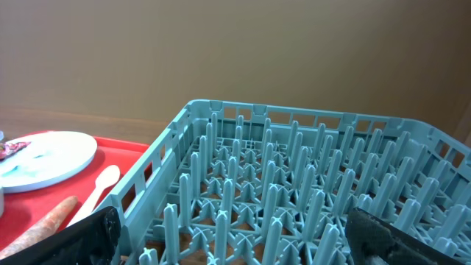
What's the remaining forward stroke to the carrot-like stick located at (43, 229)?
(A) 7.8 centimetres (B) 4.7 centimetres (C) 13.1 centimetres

(C) 13.1 centimetres

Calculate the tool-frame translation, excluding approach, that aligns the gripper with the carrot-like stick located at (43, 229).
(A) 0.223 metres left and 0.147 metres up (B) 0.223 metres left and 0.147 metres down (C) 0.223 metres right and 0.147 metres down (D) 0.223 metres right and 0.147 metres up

(B) 0.223 metres left and 0.147 metres down

